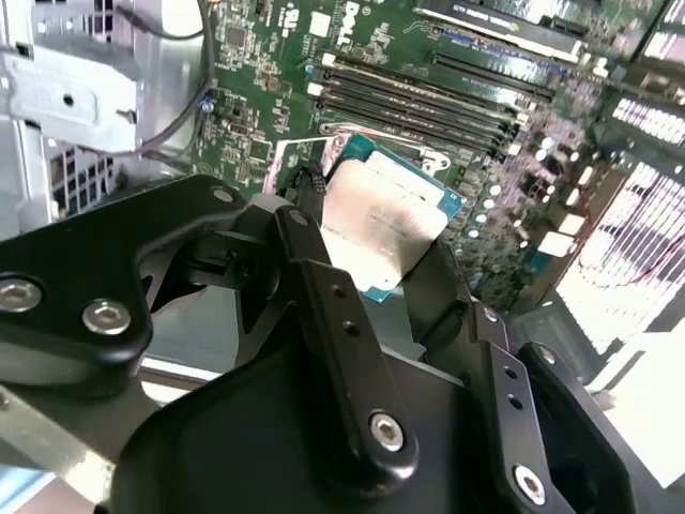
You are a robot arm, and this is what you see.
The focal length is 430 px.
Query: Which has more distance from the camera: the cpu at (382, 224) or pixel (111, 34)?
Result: pixel (111, 34)
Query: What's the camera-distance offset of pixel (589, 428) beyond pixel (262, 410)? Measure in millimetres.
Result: 28 mm
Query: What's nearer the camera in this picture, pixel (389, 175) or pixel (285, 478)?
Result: pixel (285, 478)
